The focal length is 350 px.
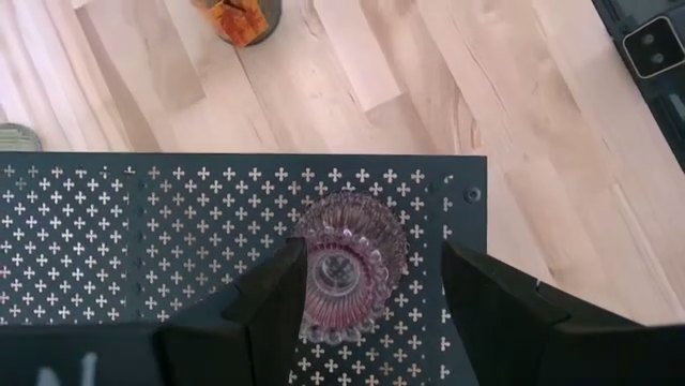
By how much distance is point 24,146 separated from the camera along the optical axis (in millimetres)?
352

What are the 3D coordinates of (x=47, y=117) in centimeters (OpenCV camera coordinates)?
(-31.7, -8.4, 36.5)

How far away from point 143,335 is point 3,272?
26.9 centimetres

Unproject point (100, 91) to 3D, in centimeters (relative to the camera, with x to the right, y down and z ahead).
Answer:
(-25.9, -11.0, 36.2)

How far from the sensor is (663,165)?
0.324 meters

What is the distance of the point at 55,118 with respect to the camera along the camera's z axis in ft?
1.195

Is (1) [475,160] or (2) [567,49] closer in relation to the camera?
(1) [475,160]

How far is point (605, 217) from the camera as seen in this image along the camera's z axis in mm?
325

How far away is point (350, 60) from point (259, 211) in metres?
0.207

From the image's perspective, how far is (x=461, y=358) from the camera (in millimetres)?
197

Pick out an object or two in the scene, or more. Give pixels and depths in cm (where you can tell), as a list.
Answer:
- black perforated tray (130, 236): 21.2 cm
- pinkish glass candle stick holder (348, 269)

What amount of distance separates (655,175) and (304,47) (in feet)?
1.180

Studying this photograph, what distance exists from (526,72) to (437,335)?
0.889ft

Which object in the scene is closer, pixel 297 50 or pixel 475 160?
pixel 475 160

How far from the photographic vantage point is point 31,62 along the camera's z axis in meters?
0.368

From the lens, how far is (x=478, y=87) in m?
0.336

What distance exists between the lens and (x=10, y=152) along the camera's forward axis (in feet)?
0.717

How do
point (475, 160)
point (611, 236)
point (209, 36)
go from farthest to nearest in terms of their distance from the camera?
point (209, 36) > point (611, 236) > point (475, 160)
